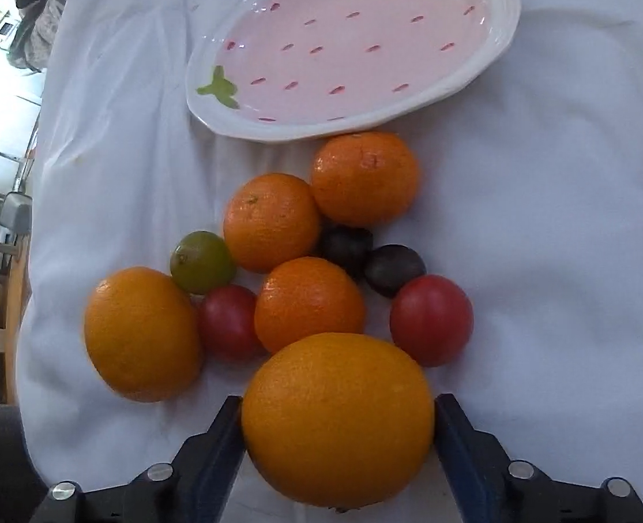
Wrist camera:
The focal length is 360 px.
How far does the camera sit from point (575,211)?
[A] 11.3 centimetres
[B] 2.6 centimetres
[C] 1.2 centimetres
[D] 5.4 centimetres
[A]
Nearer to camera: the pink strawberry-patterned plate at pixel (355,37), or the large orange at pixel (337,418)?
[A] the pink strawberry-patterned plate
[B] the large orange
[B]
Measure the straight-line distance from the green fruit at pixel (200,261) to point (380,329).
[A] 8.4 centimetres
[B] 5.4 centimetres
[C] 13.2 centimetres
[D] 3.5 centimetres
[A]
Tell me which of point (403,462) and the green fruit at pixel (200,261) sits nearer to the lens.
[A] the green fruit at pixel (200,261)
[B] point (403,462)
[B]
What's the depth to point (338,433)?
[A] 8.3 centimetres
[B] 14.3 centimetres
[C] 43.3 centimetres
[D] 24.9 centimetres
[A]
How far is the large orange at pixel (337,418) from the pink strawberry-patterned plate at pixel (355,37)?
[A] 20.6 centimetres
[B] 11.1 centimetres
[C] 6.0 centimetres
[D] 3.2 centimetres
[A]
What's the 3D distance point (575,211) to point (403,462)?
[A] 20.9 centimetres
[B] 11.3 centimetres
[B]
Guess how far point (380,329) is from the lens.
[A] 13.5 centimetres
[B] 40.8 centimetres
[C] 23.5 centimetres
[A]
